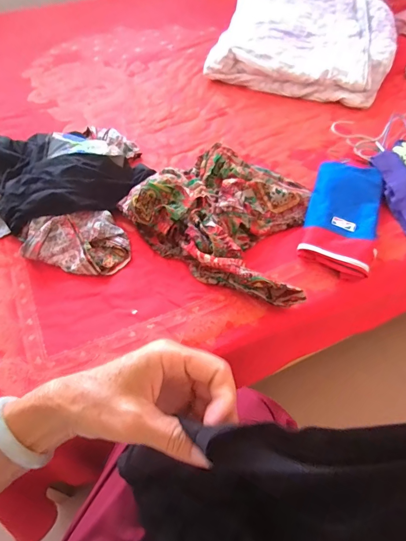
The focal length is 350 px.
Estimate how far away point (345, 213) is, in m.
0.683
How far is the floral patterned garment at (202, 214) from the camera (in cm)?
68.5
